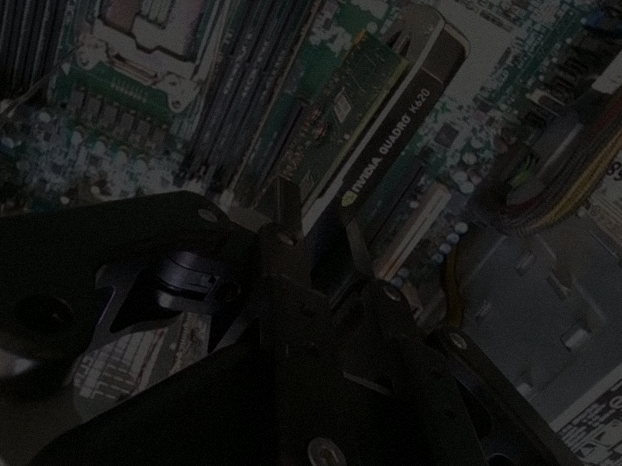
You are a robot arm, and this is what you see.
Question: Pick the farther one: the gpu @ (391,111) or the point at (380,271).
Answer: The point at (380,271).

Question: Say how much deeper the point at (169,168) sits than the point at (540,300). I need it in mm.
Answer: 53 mm.

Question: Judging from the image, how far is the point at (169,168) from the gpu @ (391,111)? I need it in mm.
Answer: 214 mm.

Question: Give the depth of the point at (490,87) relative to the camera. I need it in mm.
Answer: 288 mm.

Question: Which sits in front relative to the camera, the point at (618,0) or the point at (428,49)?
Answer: The point at (428,49).

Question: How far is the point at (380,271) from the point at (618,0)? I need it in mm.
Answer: 200 mm.

